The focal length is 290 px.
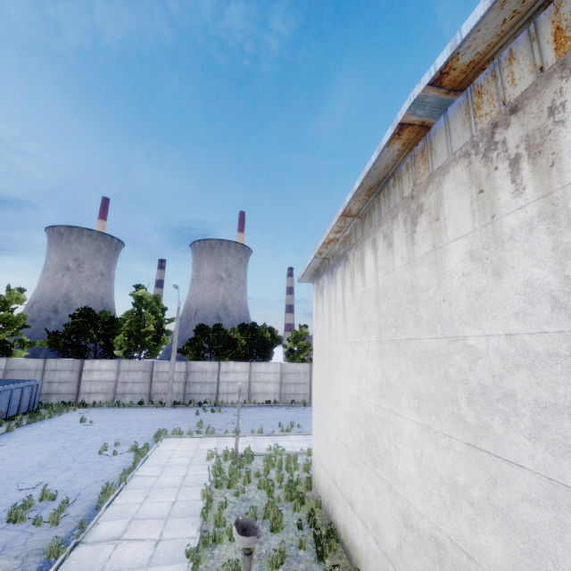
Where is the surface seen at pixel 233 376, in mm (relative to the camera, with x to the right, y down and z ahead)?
(-4862, 8518, 26594)

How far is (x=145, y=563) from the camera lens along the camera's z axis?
683 cm

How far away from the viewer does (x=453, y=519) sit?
3865mm

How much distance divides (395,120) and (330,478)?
31.1ft

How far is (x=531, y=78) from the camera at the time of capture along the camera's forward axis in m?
3.15

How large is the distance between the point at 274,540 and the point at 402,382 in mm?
6255

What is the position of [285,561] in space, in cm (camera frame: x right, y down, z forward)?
(-1, 677, 700)

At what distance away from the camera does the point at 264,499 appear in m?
9.87

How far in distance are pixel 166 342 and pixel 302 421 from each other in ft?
56.9

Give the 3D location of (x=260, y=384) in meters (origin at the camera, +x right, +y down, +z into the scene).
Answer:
(-2.39, 9.27, 26.84)

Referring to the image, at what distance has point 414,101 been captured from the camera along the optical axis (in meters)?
4.37

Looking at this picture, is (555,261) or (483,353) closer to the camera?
(555,261)

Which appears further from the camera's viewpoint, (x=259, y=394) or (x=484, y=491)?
(x=259, y=394)

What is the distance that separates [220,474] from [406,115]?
12.3 metres

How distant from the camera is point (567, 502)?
2576 mm

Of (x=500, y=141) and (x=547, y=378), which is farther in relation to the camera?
(x=500, y=141)

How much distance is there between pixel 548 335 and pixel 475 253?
1312mm

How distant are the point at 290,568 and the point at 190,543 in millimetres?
2740

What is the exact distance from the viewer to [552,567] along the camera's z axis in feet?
8.75

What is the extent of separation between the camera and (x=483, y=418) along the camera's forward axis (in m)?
3.50

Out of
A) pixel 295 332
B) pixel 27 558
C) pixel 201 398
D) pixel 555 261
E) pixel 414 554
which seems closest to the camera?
pixel 555 261

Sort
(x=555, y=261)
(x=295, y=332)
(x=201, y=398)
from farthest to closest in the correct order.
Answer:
(x=295, y=332) → (x=201, y=398) → (x=555, y=261)

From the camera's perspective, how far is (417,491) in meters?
4.63
